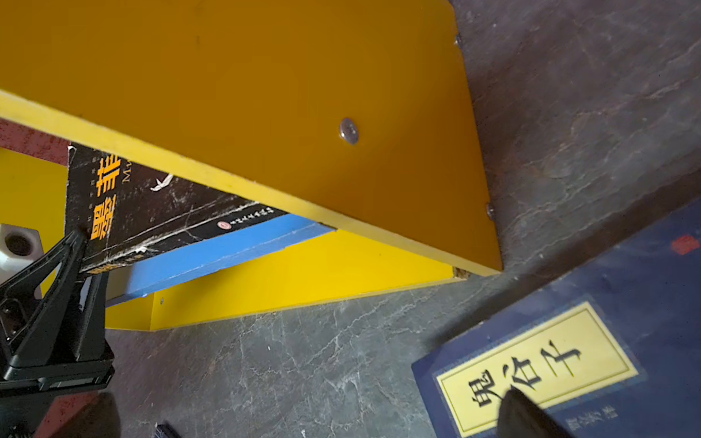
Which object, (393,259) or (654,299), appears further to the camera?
(393,259)

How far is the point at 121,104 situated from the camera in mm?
89

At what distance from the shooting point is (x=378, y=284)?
0.29m

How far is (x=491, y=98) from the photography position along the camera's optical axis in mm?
278

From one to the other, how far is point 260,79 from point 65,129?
64 millimetres

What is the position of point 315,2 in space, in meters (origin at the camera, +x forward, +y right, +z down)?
(0.166, -0.016, -0.090)

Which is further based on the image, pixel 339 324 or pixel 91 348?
pixel 339 324

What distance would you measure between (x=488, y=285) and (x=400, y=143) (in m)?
0.11

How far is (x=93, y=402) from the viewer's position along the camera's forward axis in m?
0.09

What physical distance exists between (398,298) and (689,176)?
171mm

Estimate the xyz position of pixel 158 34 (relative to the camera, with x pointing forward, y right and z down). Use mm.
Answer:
(101, -54, -49)

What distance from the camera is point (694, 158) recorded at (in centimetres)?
20.4

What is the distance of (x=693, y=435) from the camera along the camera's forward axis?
0.16m

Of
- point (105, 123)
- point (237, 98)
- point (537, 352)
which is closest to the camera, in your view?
point (105, 123)

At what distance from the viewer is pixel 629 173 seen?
0.721 feet

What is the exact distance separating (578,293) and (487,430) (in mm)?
82

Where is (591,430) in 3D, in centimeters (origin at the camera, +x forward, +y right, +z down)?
(18.6, 10.1, 8.4)

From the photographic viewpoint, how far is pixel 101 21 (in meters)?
0.09

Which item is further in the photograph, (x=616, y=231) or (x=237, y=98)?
(x=616, y=231)

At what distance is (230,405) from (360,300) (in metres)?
0.20

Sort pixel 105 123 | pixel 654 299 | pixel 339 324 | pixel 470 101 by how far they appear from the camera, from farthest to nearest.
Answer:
pixel 339 324 → pixel 470 101 → pixel 654 299 → pixel 105 123

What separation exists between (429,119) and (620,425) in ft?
0.50

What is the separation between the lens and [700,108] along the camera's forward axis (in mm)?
207
